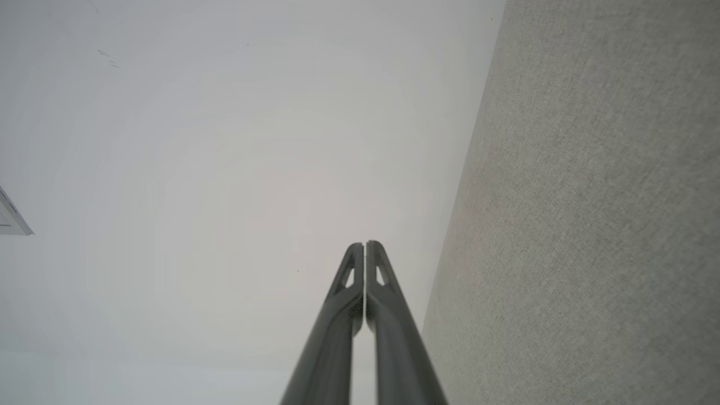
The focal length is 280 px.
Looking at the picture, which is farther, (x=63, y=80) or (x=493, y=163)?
(x=63, y=80)

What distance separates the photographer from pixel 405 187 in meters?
0.583

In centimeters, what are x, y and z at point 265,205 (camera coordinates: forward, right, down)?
(58.6, -19.6, 0.3)

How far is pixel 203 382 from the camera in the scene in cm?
79.5

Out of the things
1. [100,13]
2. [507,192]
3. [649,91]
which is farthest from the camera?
[100,13]

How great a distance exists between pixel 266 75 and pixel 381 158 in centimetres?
25.8

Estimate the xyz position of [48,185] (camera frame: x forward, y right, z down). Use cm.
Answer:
(54.1, -63.5, -3.8)

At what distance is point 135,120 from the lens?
0.510 meters

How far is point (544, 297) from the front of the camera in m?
0.201

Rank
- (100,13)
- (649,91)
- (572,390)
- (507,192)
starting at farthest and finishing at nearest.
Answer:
(100,13)
(507,192)
(572,390)
(649,91)

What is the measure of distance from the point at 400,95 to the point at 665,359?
481 mm

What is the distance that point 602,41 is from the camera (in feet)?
0.523

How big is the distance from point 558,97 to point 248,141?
0.489m

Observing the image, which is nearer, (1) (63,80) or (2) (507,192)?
(2) (507,192)

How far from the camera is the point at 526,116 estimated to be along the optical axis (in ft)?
0.777

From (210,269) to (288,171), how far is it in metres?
0.320

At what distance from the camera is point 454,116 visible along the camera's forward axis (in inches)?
21.23

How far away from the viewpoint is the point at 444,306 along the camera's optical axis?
450mm

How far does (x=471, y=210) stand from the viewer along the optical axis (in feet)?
1.141

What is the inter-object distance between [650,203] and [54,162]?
846 mm

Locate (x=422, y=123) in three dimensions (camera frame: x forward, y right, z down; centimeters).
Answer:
(53.2, 12.1, -15.4)

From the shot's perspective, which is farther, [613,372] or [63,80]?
[63,80]

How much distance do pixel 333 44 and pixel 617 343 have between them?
51.4 centimetres
